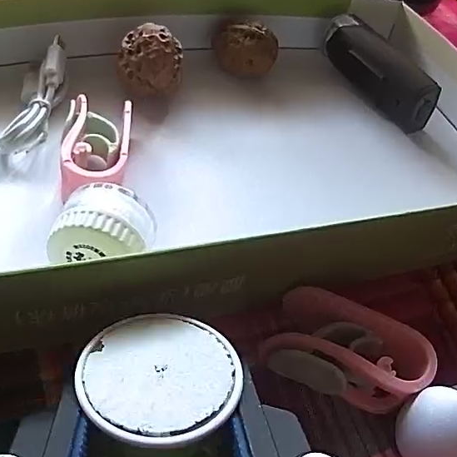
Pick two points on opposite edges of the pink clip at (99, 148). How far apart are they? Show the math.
Actual size ~ 2.1 cm
Opposite edges: (62, 145), (128, 151)
Size in the image = sqrt((128 - 62)**2 + (151 - 145)**2) = 66 px
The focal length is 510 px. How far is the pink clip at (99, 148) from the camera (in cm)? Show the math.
Distance = focal length * actual size / size in the image = 510 * 2.1 / 66 = 16.2 cm
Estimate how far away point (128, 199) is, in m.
0.14
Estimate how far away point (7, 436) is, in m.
0.12
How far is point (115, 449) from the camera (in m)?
0.10
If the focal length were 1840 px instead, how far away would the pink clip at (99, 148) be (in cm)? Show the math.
Distance = focal length * actual size / size in the image = 1840 * 2.1 / 66 = 58.5 cm
